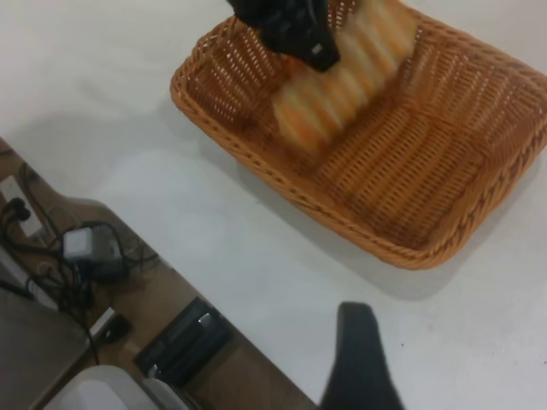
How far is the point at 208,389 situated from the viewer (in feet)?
4.060

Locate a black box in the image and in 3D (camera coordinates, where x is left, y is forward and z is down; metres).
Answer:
[185,342], at (0.200, 1.236, 0.317)

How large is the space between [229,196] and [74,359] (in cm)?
92.7

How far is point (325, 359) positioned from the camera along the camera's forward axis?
43.3 cm

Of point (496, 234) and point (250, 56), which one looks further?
point (250, 56)

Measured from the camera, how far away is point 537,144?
1.237 ft

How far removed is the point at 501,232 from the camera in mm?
451

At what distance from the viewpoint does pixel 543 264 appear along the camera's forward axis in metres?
0.434

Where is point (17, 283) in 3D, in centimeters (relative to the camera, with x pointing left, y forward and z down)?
(68.3, 142.3, 20.2)

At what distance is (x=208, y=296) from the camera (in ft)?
1.550

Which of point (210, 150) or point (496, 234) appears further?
point (210, 150)

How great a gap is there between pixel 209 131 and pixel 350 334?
13.79 inches

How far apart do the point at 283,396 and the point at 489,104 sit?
0.926 metres

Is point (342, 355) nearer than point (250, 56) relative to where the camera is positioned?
Yes

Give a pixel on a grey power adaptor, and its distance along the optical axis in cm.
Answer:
(90, 248), 132.6 cm

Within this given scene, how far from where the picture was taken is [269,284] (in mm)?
467

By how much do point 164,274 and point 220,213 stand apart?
94.1 centimetres

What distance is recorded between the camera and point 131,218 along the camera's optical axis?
1.712 feet

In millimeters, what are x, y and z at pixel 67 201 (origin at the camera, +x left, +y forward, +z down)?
(215, 556, -8)
